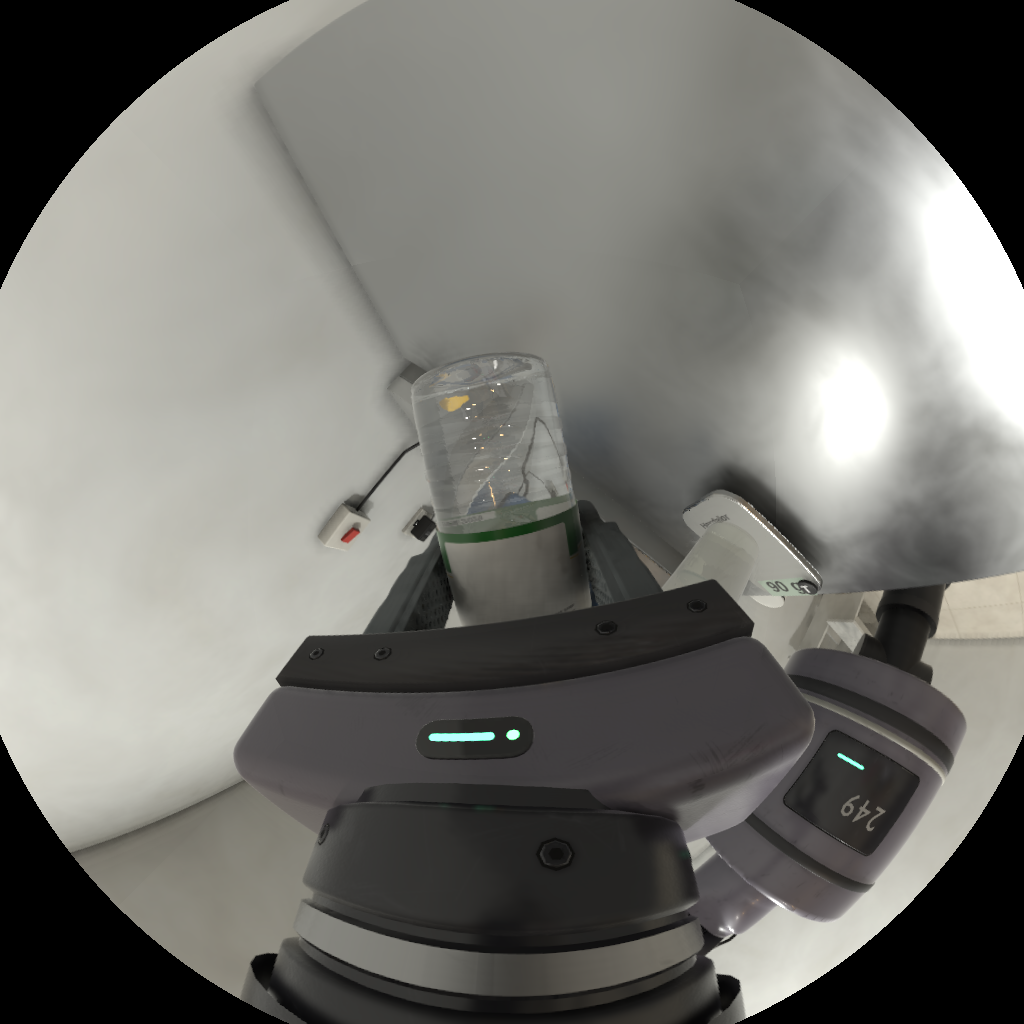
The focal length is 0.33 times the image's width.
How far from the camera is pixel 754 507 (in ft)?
0.637

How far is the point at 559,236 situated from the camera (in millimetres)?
125

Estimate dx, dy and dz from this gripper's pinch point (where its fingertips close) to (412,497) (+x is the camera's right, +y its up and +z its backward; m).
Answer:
(-0.248, 0.047, -0.621)

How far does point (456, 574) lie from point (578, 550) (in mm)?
50

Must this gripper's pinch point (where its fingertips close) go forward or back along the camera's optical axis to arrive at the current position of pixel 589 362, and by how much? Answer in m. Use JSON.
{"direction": "forward", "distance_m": 0.019}

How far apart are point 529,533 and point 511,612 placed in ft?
0.103

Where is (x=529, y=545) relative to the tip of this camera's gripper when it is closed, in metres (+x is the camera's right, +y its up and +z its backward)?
(0.004, -0.001, 0.065)

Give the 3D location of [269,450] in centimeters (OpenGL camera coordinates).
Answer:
(-32.4, 8.2, -36.3)

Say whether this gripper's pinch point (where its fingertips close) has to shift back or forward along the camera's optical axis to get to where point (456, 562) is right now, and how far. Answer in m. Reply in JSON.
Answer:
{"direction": "back", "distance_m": 0.056}

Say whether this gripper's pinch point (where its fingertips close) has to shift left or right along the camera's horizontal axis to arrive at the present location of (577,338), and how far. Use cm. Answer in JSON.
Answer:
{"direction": "right", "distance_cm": 3.9}

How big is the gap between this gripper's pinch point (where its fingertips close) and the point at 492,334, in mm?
174

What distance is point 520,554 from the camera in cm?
12.0

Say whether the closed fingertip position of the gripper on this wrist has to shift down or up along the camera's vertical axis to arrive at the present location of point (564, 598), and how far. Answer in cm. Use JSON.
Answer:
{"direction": "down", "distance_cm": 2.2}

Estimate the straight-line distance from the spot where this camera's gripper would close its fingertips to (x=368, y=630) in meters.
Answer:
0.104

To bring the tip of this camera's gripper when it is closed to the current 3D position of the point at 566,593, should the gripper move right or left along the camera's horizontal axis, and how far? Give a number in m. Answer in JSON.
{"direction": "right", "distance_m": 0.019}

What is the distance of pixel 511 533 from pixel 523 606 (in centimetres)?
2.9

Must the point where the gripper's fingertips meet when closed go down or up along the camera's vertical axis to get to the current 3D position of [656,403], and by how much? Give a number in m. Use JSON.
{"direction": "up", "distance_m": 0.080}

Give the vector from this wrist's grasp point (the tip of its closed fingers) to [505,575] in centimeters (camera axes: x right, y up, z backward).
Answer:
(-0.5, -1.2, 6.4)

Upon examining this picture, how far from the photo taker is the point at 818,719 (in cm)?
19.8

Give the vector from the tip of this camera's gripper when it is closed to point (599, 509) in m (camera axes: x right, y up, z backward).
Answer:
(0.108, 0.015, -0.230)
